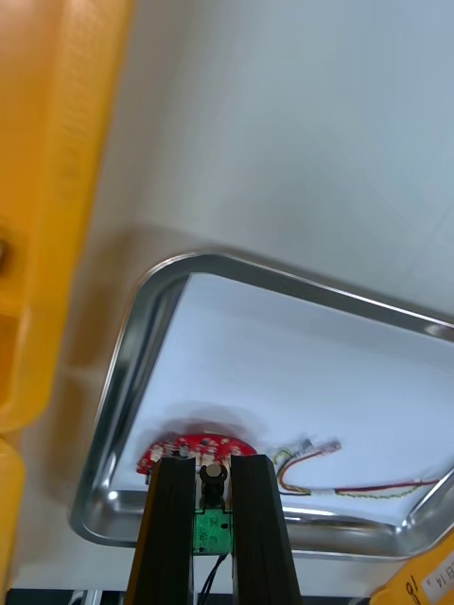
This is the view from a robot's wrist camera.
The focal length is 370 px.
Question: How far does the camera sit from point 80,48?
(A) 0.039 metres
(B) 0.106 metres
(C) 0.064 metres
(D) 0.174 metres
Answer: B

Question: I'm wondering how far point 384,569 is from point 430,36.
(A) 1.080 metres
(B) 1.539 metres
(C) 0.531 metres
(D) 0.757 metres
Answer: C

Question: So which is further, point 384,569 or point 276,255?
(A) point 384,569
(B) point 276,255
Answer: A

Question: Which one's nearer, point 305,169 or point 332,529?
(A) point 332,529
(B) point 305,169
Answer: B

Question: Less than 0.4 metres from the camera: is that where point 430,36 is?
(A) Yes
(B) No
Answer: A

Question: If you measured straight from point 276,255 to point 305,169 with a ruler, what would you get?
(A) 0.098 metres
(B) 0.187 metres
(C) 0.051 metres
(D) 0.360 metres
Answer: C

